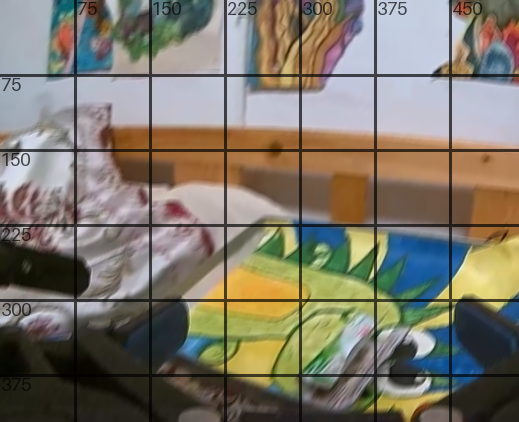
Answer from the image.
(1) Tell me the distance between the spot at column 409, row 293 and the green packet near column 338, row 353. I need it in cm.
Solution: 14.6 cm
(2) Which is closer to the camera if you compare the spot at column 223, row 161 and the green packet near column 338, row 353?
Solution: the green packet near column 338, row 353
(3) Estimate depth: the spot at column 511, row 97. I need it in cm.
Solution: 47.2 cm
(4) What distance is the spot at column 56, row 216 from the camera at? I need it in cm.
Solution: 48.9 cm
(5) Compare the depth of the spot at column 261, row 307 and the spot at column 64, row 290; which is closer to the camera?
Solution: the spot at column 64, row 290
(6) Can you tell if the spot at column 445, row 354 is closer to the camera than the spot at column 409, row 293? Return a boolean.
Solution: true
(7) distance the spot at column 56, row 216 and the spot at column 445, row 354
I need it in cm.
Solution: 47.3 cm
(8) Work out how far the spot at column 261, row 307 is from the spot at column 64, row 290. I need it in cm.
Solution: 28.9 cm
